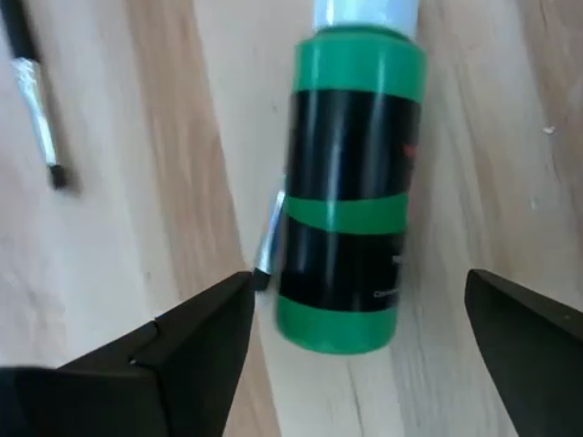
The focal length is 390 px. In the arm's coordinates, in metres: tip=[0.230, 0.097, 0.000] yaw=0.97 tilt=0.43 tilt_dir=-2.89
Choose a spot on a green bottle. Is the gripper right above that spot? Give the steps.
Green bottle: at (347, 206)
Spot straight below the gripper: (366, 290)
Error right in the image ≈ 0.000 m
Error up in the image ≈ 0.024 m
Image right, in the arm's axes = (cos(yaw), sin(yaw)) = (cos(0.97), sin(0.97)) = (0.565, 0.825)
Image up, in the arm's axes = (-sin(yaw), cos(yaw)) = (-0.825, 0.565)
Move = error right * image right + error up * image up = 0.000 * (0.565, 0.825) + 0.024 * (-0.825, 0.565) = (-0.020, 0.014) m
Target = tip + move = (0.230, 0.097) + (-0.020, 0.014) = (0.210, 0.111) m
Length of the move = sqrt((-0.020)^2 + 0.014^2) = 0.024 m
Lined up (within 0.02 m)? 0.024 >= 0.02, so no
